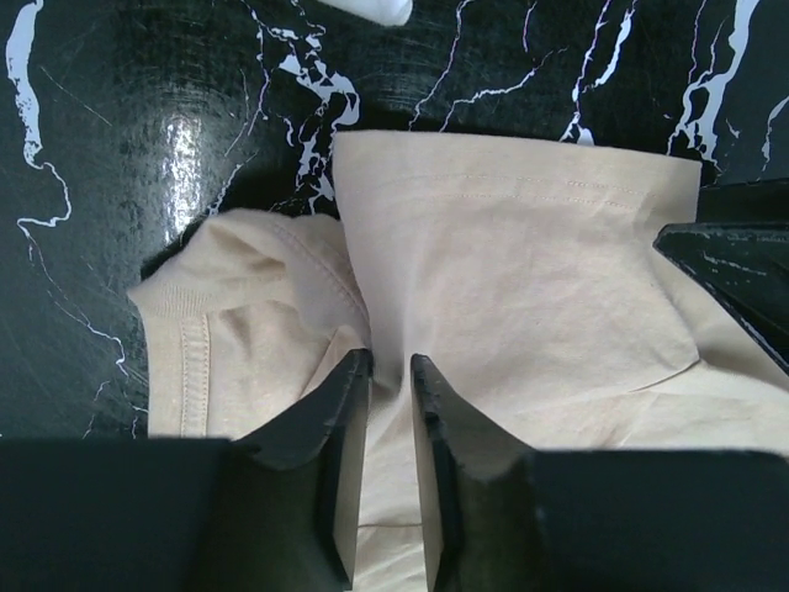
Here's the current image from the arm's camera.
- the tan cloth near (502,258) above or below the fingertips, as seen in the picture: above
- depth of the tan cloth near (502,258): 198 millimetres
